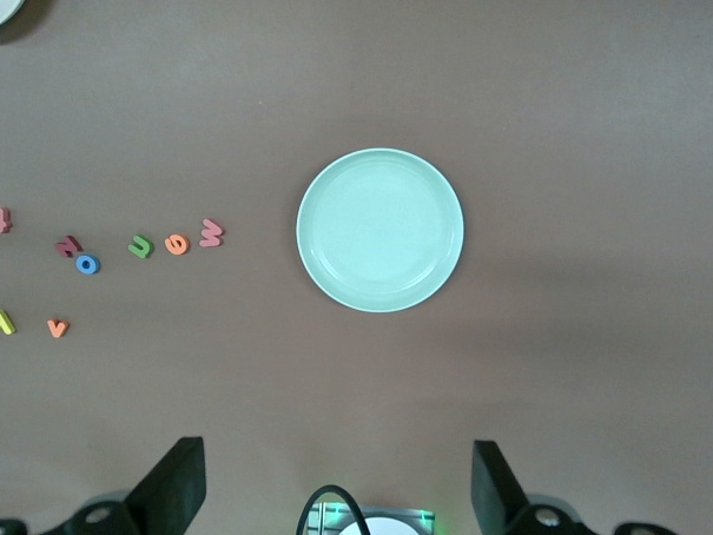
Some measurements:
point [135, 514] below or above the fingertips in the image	below
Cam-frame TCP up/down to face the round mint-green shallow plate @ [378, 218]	up
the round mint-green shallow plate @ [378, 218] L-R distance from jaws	2.2 cm to the right
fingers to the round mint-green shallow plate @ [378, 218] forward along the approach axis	40.9 cm
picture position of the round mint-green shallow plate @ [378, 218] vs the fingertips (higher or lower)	higher
